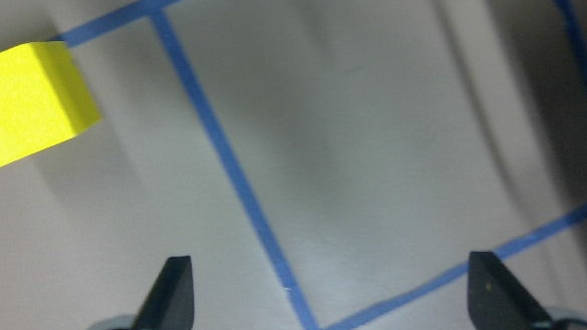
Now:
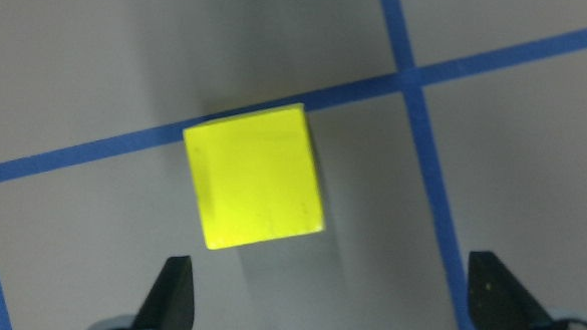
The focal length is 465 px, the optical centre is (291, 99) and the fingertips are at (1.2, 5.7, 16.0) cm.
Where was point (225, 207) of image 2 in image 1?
out of view
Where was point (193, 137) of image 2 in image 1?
out of view
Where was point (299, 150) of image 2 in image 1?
[38, 78]
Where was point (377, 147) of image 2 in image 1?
[138, 65]
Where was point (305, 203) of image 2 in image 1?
[55, 119]
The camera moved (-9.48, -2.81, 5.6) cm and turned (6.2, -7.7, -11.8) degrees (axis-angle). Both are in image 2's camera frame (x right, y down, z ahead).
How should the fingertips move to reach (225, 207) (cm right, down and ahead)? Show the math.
In image 1: out of view, so can't triangulate
Depth by eye: about 19.1 cm
Right of the camera = (x - centre x) * depth / focal length = (225 - 291) * 19.1 / 465 = -2.7 cm
Down from the camera = (y - centre y) * depth / focal length = (207 - 99) * 19.1 / 465 = 4.4 cm
Offset = (right, down, depth) - fingertips = (-2.7, 4.4, 19.1) - (1.2, 5.7, 16.0) = (-3.9, -1.3, 3.1) cm
If I closed now, would that point be between the fingertips? no
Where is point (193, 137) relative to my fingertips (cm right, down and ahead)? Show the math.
In image 1: out of view, so can't triangulate
Depth by eye: about 19.0 cm
Right of the camera = (x - centre x) * depth / focal length = (193 - 291) * 19.0 / 465 = -4.0 cm
Down from the camera = (y - centre y) * depth / focal length = (137 - 99) * 19.0 / 465 = 1.6 cm
Offset = (right, down, depth) - fingertips = (-4.0, 1.6, 19.0) - (1.2, 5.7, 16.0) = (-5.2, -4.1, 3.0) cm
If I closed now, would that point be between the fingertips? no
